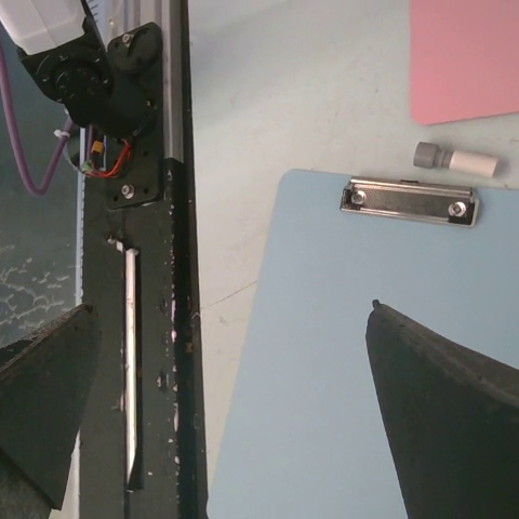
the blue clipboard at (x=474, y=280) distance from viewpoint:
326 mm
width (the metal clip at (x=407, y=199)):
29 mm
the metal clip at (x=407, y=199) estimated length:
98 mm
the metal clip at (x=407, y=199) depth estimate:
351 mm
